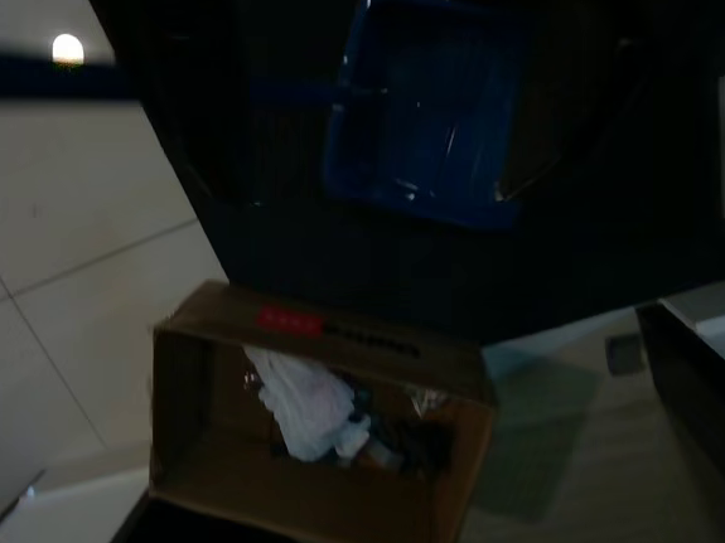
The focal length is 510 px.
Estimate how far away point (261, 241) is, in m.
0.742
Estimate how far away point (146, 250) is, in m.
0.762
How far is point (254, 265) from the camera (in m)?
0.755
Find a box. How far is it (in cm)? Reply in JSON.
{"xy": [412, 522], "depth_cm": 72.2}
